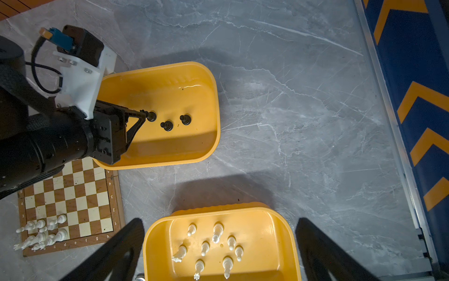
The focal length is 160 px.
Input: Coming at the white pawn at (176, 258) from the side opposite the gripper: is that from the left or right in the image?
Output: left
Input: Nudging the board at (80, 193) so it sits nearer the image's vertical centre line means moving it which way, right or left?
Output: right
